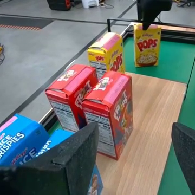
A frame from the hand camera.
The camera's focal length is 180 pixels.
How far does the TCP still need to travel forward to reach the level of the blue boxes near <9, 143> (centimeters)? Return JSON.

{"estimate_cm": 5.3}

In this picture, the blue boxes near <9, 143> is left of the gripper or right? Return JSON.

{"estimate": "left"}

